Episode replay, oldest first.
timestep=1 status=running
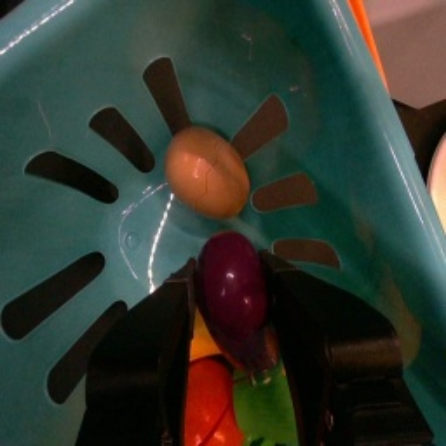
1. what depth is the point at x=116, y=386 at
6.9 cm.
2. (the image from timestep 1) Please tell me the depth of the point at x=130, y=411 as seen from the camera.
6.9 cm.
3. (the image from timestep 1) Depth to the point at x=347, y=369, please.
7.1 cm.
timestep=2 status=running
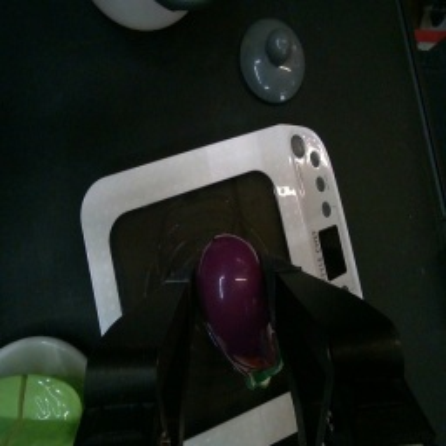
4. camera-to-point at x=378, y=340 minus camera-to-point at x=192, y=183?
-11.7 cm.
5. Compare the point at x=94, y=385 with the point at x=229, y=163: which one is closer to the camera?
The point at x=94, y=385.
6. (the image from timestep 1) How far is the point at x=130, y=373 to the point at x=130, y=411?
0.7 cm.
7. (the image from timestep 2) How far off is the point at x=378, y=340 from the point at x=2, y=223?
21.4 cm.
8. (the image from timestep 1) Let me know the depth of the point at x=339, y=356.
7.1 cm.
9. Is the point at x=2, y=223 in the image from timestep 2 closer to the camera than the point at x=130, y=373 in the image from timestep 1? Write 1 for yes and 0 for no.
0
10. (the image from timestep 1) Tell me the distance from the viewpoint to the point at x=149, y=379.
6.9 cm.
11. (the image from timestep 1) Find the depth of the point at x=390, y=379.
7.2 cm.
